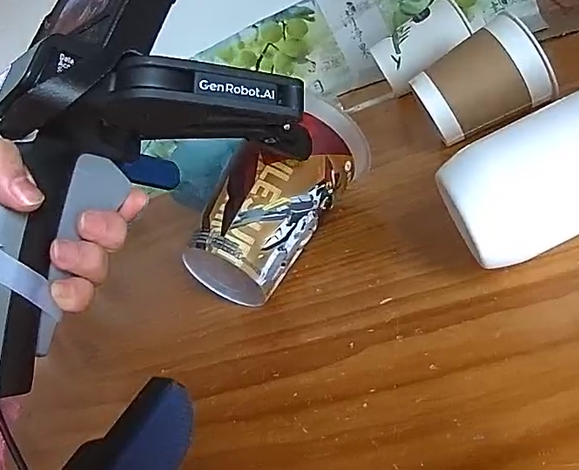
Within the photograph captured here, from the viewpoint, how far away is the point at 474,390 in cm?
19.0

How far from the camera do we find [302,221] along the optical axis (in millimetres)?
303

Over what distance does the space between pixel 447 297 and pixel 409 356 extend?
35 millimetres

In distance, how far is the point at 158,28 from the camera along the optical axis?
0.217 meters

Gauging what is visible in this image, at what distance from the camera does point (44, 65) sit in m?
0.170

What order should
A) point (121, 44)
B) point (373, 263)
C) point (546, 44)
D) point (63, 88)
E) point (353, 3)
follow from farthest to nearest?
point (353, 3), point (546, 44), point (373, 263), point (121, 44), point (63, 88)

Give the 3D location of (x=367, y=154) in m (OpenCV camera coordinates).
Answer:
(0.049, -0.051, 0.338)

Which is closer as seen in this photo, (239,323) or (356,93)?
(239,323)

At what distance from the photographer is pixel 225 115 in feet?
0.720

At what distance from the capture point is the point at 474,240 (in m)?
0.208

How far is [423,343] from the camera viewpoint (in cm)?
22.4

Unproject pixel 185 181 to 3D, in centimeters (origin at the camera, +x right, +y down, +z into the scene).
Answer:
(-8.4, -4.2, 42.4)

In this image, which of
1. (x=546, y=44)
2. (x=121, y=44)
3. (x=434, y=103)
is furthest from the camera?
(x=546, y=44)

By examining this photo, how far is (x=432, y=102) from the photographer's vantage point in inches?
12.56

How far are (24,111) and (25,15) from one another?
1.843 feet

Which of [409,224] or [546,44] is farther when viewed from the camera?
[546,44]

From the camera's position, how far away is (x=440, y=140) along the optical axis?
1.186 feet

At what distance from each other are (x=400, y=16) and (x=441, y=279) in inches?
14.36

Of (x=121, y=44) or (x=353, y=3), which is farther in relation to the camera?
(x=353, y=3)

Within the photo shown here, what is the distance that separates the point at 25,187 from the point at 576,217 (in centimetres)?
21.7

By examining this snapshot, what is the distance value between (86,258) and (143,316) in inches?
7.13

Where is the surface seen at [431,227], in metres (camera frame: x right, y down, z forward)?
(0.078, -0.004, 0.288)

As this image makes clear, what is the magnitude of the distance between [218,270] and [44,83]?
0.496 ft
